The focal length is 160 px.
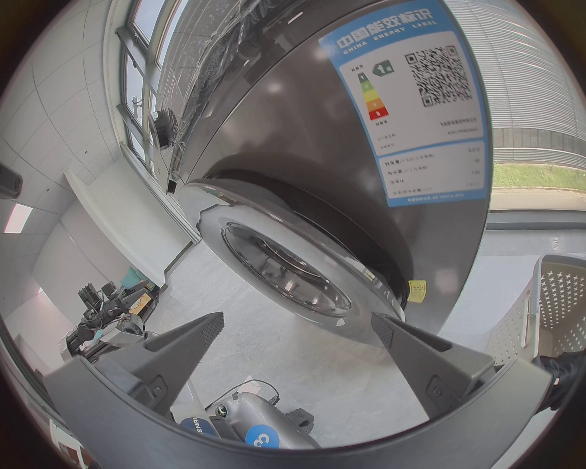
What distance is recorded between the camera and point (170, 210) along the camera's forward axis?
2800mm

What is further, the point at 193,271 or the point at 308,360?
the point at 193,271

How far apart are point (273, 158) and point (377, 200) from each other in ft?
0.28

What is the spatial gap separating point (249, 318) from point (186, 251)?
311.2 centimetres

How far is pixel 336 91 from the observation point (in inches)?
2.51

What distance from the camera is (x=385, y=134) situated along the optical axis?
2.71 inches

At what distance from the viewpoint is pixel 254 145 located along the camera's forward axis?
117 millimetres

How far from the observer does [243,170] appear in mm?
147

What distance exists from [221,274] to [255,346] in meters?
0.98

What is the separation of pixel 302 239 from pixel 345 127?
2.87 inches

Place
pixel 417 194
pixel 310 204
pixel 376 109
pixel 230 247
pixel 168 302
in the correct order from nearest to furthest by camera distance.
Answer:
1. pixel 376 109
2. pixel 417 194
3. pixel 310 204
4. pixel 230 247
5. pixel 168 302

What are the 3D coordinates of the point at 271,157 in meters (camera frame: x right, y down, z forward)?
(-0.018, -0.062, 0.119)

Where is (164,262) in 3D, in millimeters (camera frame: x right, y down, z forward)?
(-2776, 598, 2825)

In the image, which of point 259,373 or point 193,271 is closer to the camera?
point 259,373

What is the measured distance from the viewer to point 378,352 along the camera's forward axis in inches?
17.39

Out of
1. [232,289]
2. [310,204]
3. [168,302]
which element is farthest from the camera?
[168,302]

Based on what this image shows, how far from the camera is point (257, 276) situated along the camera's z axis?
0.44 m

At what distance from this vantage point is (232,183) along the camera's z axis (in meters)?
0.13

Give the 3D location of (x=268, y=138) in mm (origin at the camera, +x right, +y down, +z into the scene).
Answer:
(-18, -72, 107)

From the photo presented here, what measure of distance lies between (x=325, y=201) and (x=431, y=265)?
0.11 meters

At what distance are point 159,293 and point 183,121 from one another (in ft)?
11.50

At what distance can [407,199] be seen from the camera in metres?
0.09
